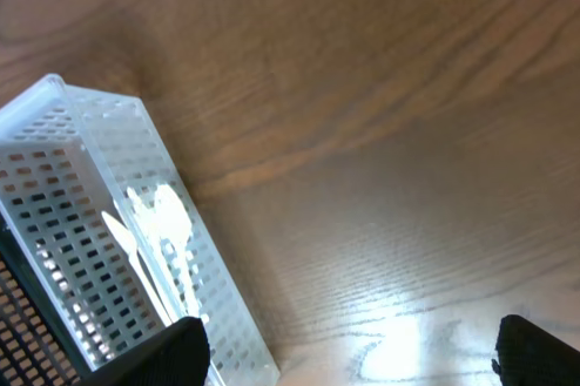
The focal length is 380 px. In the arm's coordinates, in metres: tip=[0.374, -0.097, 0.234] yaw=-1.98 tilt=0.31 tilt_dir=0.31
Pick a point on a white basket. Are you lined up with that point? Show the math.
White basket: pixel (73, 161)
Going straight down, the gripper lands at: (406, 193)
Offset right in the image ≈ -0.340 m
Offset up in the image ≈ 0.023 m
Image right, in the arm's axes = (cos(yaw), sin(yaw)) = (cos(-1.98), sin(-1.98)) = (-0.398, -0.917)
Image up, in the arm's axes = (-sin(yaw), cos(yaw)) = (0.917, -0.398)
Move = offset right × image right + offset up × image up = -0.340 × (-0.398, -0.917) + 0.023 × (0.917, -0.398) = (0.156, 0.303) m
New position = tip + move = (0.374, -0.097) + (0.156, 0.303) = (0.530, 0.206) m
Distance to move = √(0.156² + 0.303²) = 0.341 m
Lined up (within 0.02 m)? 0.341 ≥ 0.02, so no
